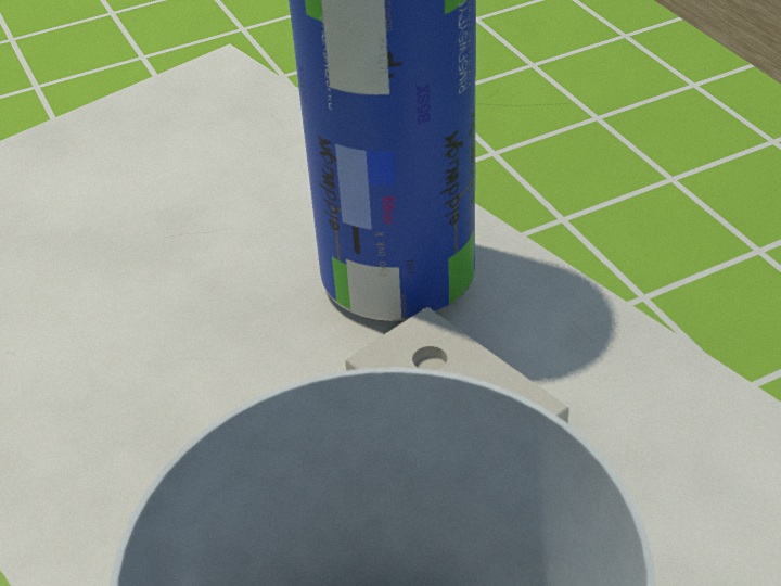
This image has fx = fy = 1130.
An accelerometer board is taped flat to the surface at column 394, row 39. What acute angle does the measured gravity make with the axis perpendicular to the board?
90 degrees.
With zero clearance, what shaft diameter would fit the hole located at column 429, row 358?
11 millimeters.
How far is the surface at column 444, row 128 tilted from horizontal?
90 degrees.
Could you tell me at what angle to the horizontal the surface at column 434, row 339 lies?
0 degrees.
